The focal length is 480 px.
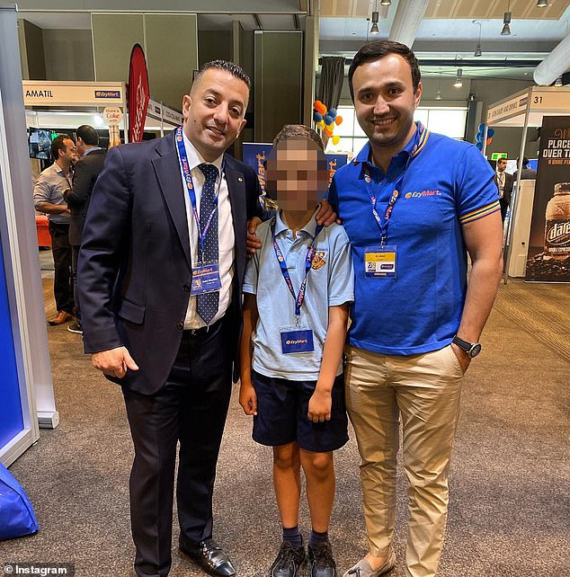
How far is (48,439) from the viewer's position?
262cm

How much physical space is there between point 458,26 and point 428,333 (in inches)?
417

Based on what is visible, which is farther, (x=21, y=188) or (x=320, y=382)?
(x=21, y=188)

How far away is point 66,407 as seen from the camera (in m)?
3.01

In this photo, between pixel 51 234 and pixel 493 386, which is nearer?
pixel 493 386

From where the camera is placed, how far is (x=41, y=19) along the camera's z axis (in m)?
8.62

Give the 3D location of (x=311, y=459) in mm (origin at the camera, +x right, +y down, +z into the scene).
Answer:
(84, 540, 1525)

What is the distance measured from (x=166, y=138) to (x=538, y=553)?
197 cm

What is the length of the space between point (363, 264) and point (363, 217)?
13 cm

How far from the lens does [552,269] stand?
670 centimetres

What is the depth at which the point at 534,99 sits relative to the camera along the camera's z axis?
6.33 m

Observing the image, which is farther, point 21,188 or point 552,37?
point 552,37

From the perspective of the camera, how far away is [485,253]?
1300mm

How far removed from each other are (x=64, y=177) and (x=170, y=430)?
3.78m

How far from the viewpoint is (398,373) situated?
1.41m

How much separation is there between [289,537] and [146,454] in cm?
59

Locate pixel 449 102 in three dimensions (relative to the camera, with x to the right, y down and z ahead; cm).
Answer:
(477, -540, 1400)

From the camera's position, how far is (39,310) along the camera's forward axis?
263 cm

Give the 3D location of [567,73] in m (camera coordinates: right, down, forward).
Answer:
(6.95, -5.29, 11.89)

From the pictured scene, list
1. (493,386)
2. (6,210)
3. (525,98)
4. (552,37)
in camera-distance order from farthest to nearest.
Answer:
(552,37) → (525,98) → (493,386) → (6,210)

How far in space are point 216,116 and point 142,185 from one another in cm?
28

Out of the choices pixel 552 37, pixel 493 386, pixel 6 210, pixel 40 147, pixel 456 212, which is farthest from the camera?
pixel 552 37

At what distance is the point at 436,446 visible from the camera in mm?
1428
